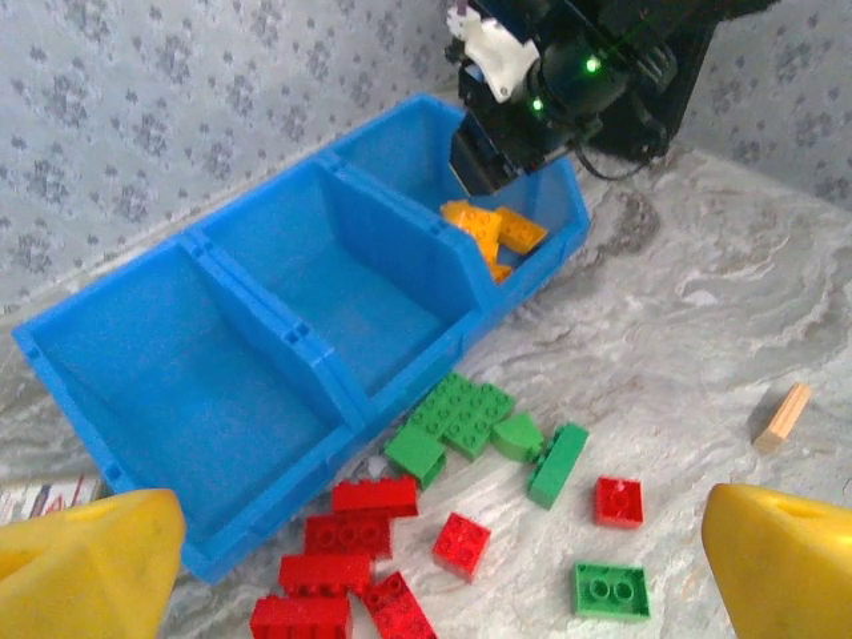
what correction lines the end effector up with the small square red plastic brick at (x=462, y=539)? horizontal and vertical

right by 2 centimetres, then down by 22 centimetres

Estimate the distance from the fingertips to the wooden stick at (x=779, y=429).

around 42 centimetres

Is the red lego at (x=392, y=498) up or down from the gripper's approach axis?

down

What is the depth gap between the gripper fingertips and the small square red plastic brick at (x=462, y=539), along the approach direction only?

around 19 centimetres

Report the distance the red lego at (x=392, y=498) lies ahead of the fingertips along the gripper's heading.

around 23 centimetres

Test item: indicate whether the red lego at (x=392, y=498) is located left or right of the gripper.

left

